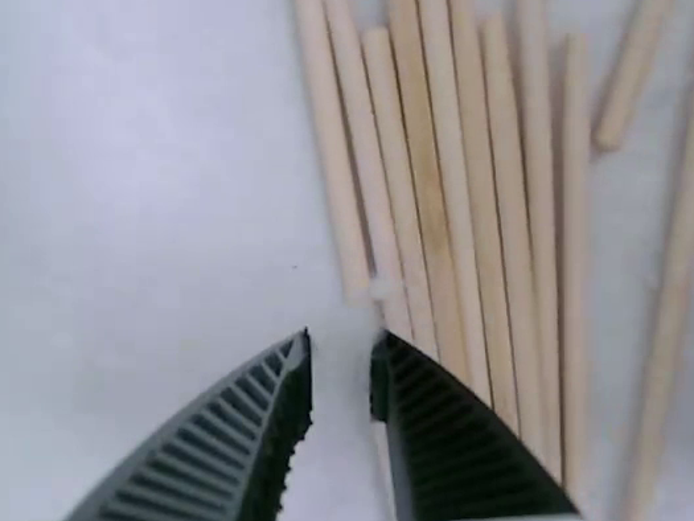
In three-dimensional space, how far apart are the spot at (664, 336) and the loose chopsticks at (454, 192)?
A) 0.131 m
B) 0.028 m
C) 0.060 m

C) 0.060 m

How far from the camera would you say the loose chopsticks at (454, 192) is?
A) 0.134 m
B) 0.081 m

A) 0.134 m

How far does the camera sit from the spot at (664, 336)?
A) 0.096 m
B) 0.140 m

B) 0.140 m

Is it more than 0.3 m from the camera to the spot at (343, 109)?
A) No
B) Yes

A) No

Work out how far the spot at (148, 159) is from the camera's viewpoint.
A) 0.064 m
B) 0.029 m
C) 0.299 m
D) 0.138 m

D) 0.138 m

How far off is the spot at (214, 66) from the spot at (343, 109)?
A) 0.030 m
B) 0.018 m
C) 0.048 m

A) 0.030 m

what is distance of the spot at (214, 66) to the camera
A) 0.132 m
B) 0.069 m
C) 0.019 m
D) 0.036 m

A) 0.132 m

